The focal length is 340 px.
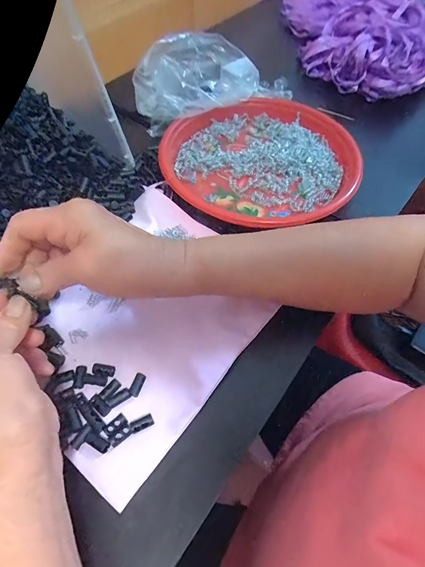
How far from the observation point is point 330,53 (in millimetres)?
525

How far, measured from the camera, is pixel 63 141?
1.271 ft

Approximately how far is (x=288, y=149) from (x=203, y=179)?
116mm

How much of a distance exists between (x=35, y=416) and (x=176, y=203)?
262 millimetres

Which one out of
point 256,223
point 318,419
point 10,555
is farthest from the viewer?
point 318,419

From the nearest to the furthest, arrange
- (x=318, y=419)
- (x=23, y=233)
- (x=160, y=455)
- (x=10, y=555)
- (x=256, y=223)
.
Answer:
(x=10, y=555), (x=23, y=233), (x=160, y=455), (x=256, y=223), (x=318, y=419)

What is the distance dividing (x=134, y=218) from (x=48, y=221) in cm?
16.8

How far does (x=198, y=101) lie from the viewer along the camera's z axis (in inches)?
17.78

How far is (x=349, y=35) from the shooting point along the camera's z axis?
0.517 metres

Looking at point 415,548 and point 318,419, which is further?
point 318,419

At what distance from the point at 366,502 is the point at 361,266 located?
181 millimetres

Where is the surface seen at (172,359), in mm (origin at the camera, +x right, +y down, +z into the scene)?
(-35, 66, 294)

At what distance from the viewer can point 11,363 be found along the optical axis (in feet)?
0.682

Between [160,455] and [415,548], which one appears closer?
[415,548]

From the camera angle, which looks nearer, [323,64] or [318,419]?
[318,419]

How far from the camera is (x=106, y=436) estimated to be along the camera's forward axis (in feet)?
0.861

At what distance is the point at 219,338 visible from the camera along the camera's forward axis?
0.293 meters

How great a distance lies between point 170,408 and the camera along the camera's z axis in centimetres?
27.5

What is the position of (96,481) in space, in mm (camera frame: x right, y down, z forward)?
(-86, 146, 250)

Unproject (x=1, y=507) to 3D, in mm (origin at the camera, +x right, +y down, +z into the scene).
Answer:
(-110, 117, 177)

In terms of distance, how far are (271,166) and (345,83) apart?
9.10 inches

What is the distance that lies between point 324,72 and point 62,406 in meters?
0.587

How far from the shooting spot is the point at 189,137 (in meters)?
0.458
